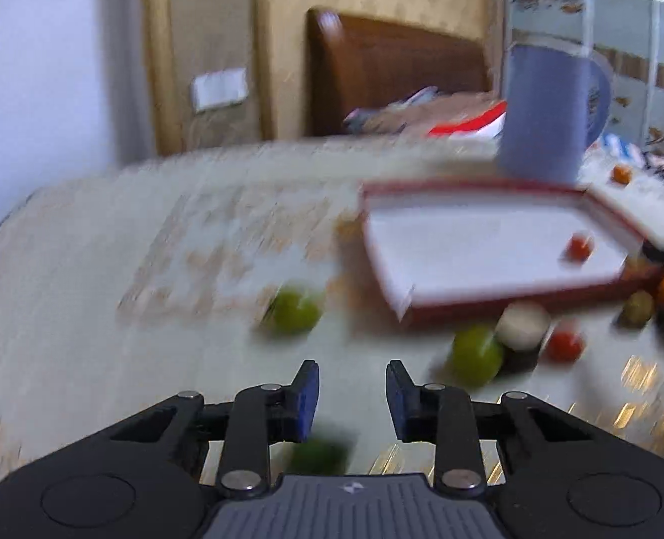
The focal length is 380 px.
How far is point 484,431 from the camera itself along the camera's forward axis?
9.1 cm

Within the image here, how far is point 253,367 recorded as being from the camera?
23.6cm

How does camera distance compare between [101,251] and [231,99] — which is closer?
[101,251]

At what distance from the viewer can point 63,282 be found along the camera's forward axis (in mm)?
325

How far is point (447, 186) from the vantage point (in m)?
0.407

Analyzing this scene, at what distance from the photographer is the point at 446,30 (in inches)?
74.95

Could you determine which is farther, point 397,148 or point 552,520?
point 397,148

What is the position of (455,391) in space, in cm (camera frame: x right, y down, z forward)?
(3.5, 3.5, 9.9)

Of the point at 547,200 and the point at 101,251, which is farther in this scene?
the point at 547,200

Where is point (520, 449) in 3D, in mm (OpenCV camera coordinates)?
(41, 39, 67)

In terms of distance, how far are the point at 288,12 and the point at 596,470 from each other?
1.354 m

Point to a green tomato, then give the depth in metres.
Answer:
[293, 309], 0.250 metres

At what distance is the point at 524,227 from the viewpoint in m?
0.385

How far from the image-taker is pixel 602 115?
482 millimetres

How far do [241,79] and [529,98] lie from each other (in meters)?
0.804

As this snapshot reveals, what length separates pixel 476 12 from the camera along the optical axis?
7.085 ft

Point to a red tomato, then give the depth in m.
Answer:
(564, 344), 0.217 m

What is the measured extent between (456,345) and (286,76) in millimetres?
1180

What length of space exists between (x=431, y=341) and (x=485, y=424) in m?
0.162
